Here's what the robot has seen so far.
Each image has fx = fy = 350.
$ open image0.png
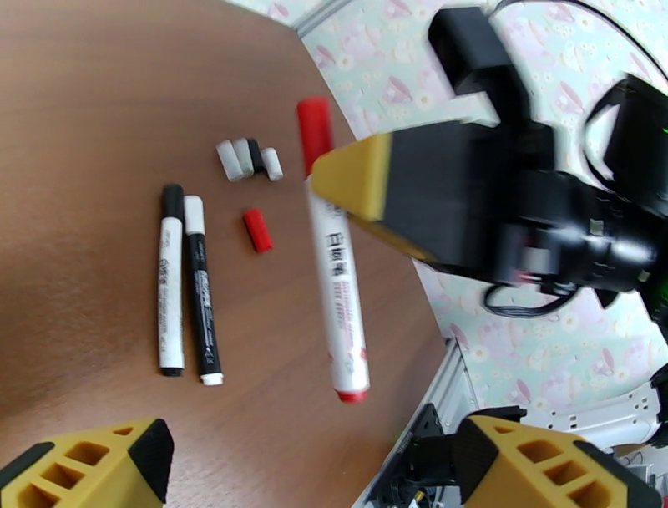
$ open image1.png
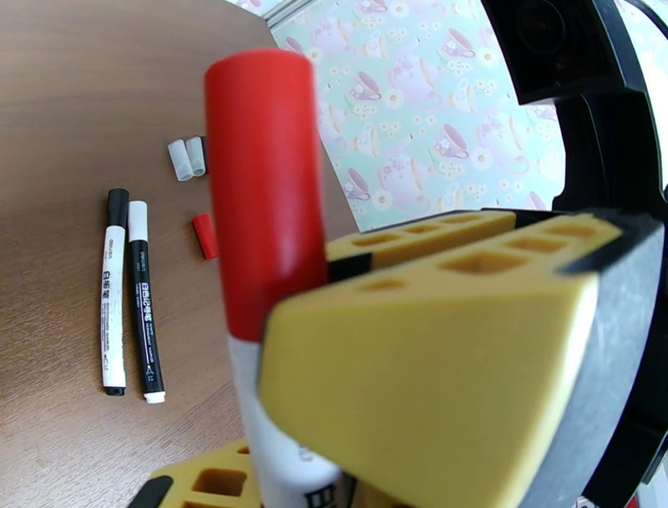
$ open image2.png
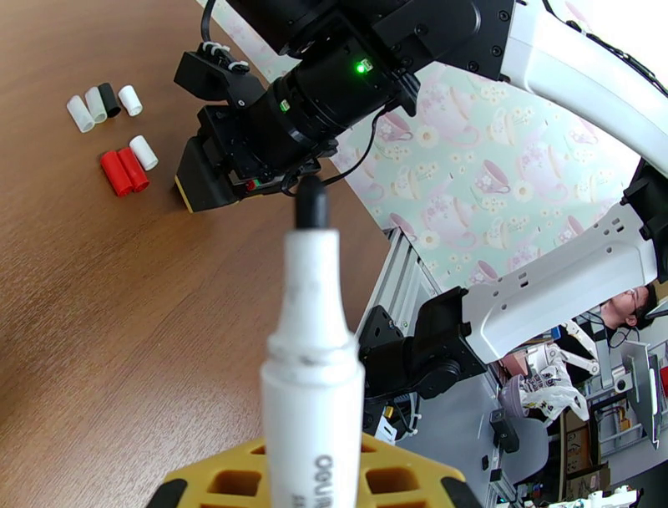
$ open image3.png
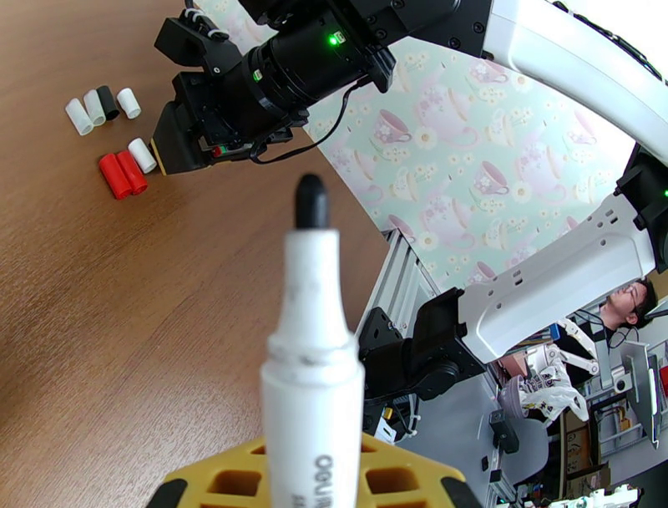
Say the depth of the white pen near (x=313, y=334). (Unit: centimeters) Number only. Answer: 4.7
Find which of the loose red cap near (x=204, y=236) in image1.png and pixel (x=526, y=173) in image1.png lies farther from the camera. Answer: pixel (x=526, y=173) in image1.png
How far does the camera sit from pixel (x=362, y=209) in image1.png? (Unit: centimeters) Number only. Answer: 65.6
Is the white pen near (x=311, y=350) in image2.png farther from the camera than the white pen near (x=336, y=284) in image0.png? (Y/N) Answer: N
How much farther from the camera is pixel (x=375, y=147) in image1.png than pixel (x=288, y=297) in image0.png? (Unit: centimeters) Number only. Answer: 28.7
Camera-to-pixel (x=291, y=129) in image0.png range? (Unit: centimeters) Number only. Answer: 43.9
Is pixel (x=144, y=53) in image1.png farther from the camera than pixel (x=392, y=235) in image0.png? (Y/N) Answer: Y
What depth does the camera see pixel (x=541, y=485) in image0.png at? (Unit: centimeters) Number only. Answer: 4.6
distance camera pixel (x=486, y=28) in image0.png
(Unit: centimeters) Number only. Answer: 13.1
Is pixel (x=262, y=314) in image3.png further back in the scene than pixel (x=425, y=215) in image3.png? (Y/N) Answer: N
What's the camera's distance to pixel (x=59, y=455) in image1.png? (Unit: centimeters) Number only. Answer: 13.6
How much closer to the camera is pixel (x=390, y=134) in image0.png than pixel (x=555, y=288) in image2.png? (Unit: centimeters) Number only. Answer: 11.2
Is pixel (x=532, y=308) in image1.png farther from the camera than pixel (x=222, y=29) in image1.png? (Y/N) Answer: N
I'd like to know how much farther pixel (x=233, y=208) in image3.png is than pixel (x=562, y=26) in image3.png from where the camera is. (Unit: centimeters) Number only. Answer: 22.8
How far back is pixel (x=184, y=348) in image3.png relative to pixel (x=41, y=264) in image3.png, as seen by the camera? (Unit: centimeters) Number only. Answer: 6.7
